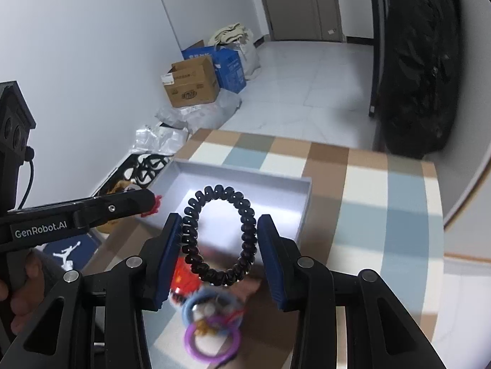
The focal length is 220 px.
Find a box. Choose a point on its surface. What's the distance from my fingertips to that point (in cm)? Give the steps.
Where the fingertips would meet: pixel (222, 223), depth ~ 12.9 cm
Box: pixel (190, 82), depth ~ 110.1 cm
Forward = object depth - fingertip depth = 110.1 - 12.9 = 97.2 cm
Right of the fingertips ~ -16.4 cm
Down from the fingertips ~ -45.6 cm
Straight-line distance = sqrt(forward**2 + right**2 + down**2) = sqrt(97.2**2 + (-16.4)**2 + (-45.6)**2) = 108.6 cm
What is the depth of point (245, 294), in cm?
19.0
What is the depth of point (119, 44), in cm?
91.0
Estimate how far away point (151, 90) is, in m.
1.152
